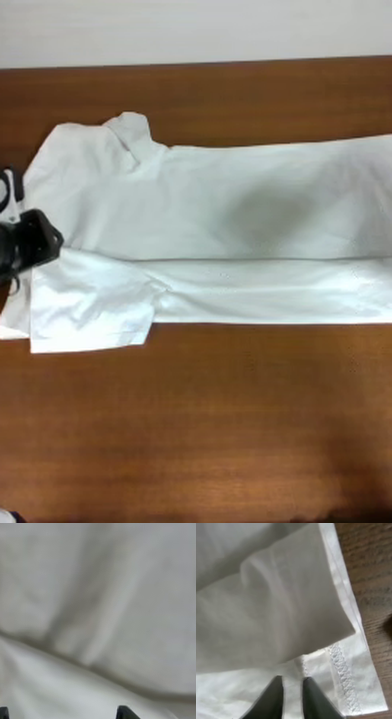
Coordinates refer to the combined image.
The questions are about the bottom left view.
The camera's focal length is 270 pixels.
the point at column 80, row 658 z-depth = 18 centimetres
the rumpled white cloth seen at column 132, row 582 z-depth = 19 centimetres
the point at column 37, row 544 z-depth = 16 centimetres
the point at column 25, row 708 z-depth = 16 centimetres
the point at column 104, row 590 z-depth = 18 centimetres
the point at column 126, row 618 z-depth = 19 centimetres
